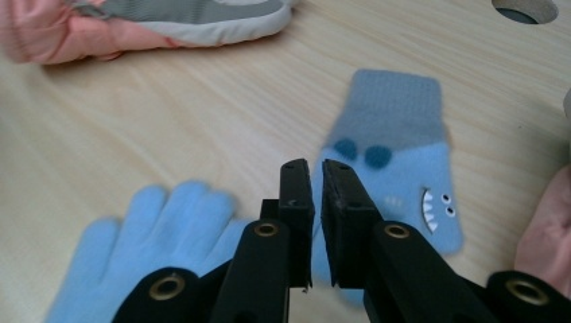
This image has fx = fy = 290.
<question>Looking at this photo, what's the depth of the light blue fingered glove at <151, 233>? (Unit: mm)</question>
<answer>approximately 146 mm</answer>
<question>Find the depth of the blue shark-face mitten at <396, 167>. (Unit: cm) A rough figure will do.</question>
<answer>approximately 17 cm</answer>
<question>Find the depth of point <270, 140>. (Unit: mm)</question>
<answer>approximately 180 mm</answer>
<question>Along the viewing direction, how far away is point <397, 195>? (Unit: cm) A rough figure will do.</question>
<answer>approximately 16 cm</answer>
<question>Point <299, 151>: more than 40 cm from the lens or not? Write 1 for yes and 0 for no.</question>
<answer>0</answer>
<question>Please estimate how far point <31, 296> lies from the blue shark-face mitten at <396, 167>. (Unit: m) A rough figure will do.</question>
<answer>approximately 0.20 m</answer>
